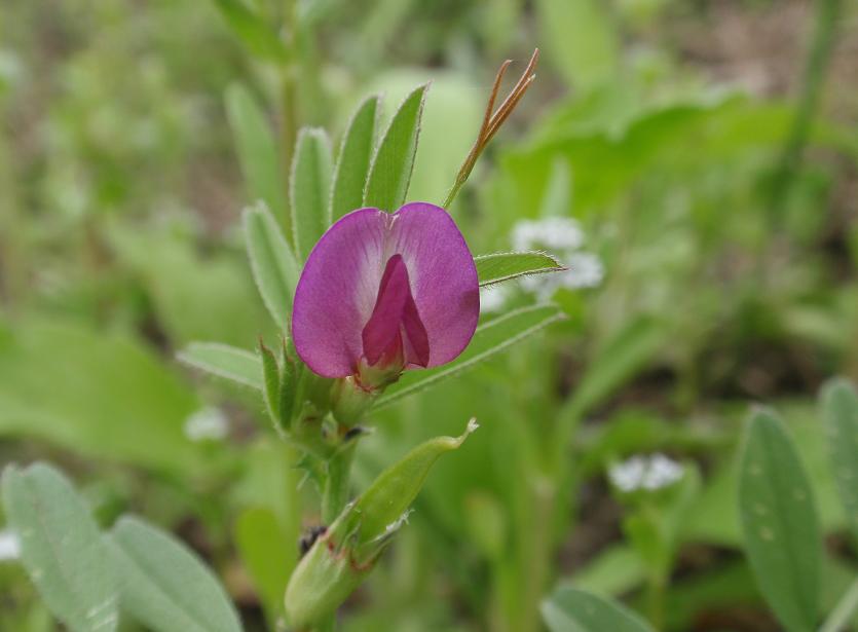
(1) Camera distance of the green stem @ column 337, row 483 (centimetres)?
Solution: 12.8
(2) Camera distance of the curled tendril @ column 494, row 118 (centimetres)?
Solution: 11.2
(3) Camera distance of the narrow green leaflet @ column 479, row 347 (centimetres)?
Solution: 13.8
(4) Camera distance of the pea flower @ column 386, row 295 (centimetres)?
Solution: 11.7
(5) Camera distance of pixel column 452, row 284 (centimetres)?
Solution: 11.8
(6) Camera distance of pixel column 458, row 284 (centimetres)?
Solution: 11.7
